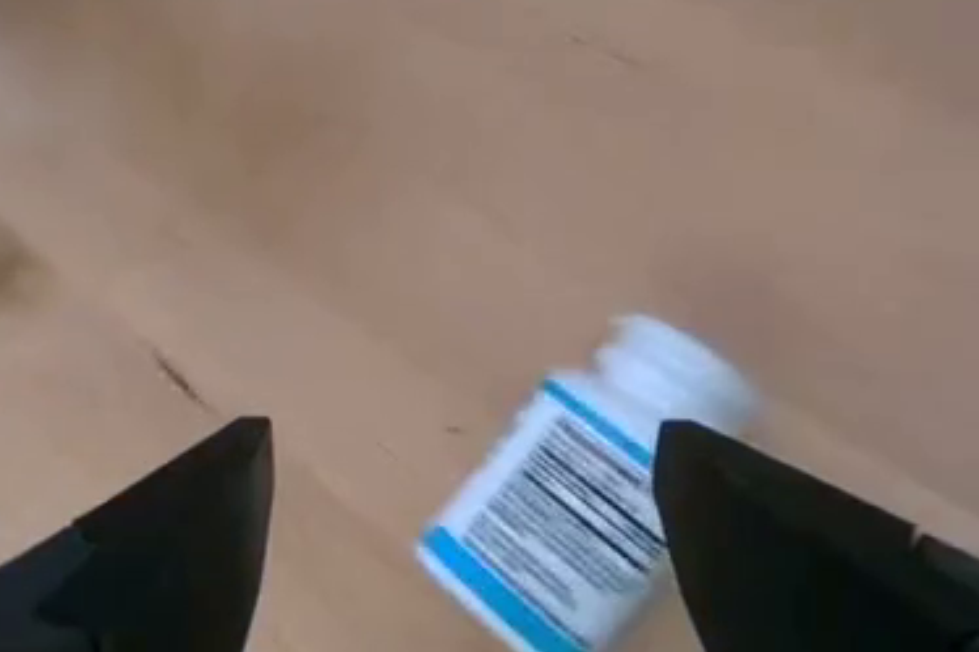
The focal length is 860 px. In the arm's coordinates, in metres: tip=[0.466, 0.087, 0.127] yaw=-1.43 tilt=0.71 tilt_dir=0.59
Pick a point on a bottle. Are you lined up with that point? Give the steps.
Bottle: at (540, 545)
Spot straight below the gripper: (591, 494)
Offset right in the image ≈ -0.013 m
Offset up in the image ≈ -0.011 m
Image right, in the arm's axes = (cos(yaw), sin(yaw)) = (cos(-1.43), sin(-1.43)) = (0.140, -0.990)
Image up, in the arm's axes = (-sin(yaw), cos(yaw)) = (0.990, 0.140)
Move = offset right × image right + offset up × image up = -0.013 × (0.140, -0.990) + (-0.011) × (0.990, 0.140) = (-0.013, 0.011) m
Goal = tip + move = (0.466, 0.087) + (-0.013, 0.011) = (0.453, 0.098) m
Length of the move = √((-0.013)² + 0.011²) = 0.017 m
Lined up (within 0.02 m)? 0.017 < 0.02, so yes
